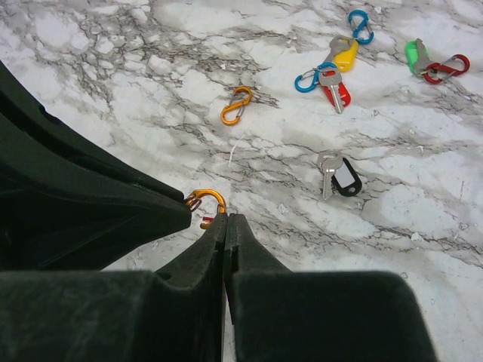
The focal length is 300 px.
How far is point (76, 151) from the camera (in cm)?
11.2
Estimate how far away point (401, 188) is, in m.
0.283
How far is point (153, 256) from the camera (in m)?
0.291
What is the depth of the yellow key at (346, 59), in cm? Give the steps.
Physical size ≈ 3.0 cm
Opposite edges: (337, 67), (356, 51)
Apparent size = √((356 − 337)² + (67 − 51)²) = 25 px
Distance = focal length × physical size / apparent size = 300 × 3.0 / 25 = 36.0 cm
